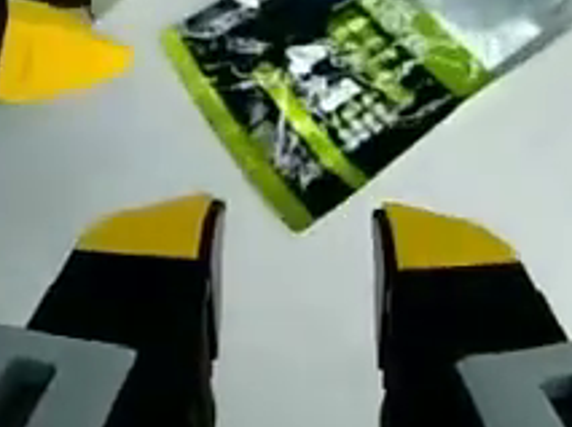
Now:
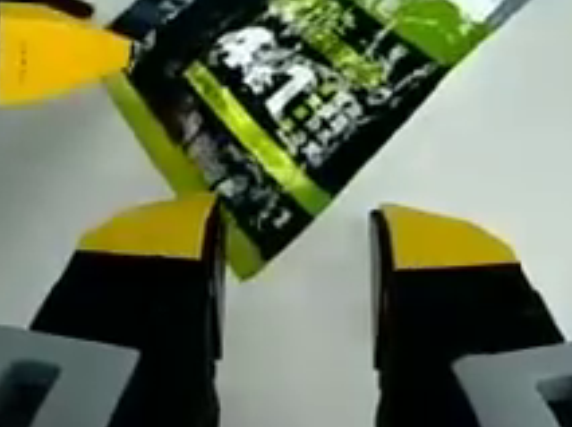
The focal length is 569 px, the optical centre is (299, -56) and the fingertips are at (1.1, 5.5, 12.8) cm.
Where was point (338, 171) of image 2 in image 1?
[373, 158]
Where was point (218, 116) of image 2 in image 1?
[281, 108]
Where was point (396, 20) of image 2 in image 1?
[426, 57]
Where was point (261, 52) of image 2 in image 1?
[319, 65]
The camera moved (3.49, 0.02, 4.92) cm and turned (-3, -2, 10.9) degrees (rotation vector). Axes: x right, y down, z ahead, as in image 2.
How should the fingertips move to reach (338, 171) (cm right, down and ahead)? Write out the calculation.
Match in image 1: (373, 158)
Lens distortion: too large to triangulate
Depth by eye ≈ 13.8 cm
Right of the camera ≈ 1.0 cm
Down from the camera ≈ 5.9 cm
Offset = (right, down, depth) - fingertips = (1.0, 5.9, 13.8) - (1.1, 5.5, 12.8) = (-0.1, 0.4, 1.0) cm
Would closing now pinch that exact spot? maybe
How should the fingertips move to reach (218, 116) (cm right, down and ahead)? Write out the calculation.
Match in image 1: (281, 108)
Lens distortion: small
With the camera's turn undone = (281, 108) rotated by (3, 2, -10.9) degrees = (329, 75)
Shift in x = 329 - 218 = 111 px
Pixels from centre = 329 - 299 = 30 px
Depth = (focal length * move right - pixels from centre * move ahead) / shift = (569 * 3.49 - 30 * 4.92) / 111 = (1985.81 - 147.6) / 111 = 1838.21 / 111 = 16.6 cm
Right of the camera ≈ -2.5 cm
Down from the camera ≈ 5.2 cm
Offset = (right, down, depth) - fingertips = (-2.5, 5.2, 16.6) - (1.1, 5.5, 12.8) = (-3.6, -0.3, 3.8) cm
Would closing now pinch that exact spot? no
